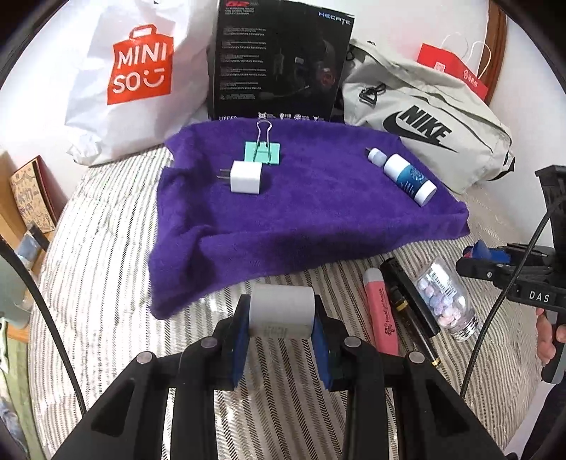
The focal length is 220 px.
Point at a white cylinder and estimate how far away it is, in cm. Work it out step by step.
Pixel: (282, 312)
Endpoints: (249, 309), (314, 313)
Span in pixels = sqrt((314 - 249)^2 + (313 - 309)^2) = 65 px
Actual span ≈ 3.0 cm
Distance = focal length * actual span / span in pixels = 220 * 3.0 / 65 = 10.2 cm
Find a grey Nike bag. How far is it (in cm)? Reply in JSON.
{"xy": [390, 93], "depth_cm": 27.7}
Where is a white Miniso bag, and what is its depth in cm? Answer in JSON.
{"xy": [140, 85], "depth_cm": 16.2}
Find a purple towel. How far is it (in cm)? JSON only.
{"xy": [323, 206], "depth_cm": 21.2}
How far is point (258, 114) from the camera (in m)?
0.309
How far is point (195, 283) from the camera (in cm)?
13.5
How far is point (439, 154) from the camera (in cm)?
27.7
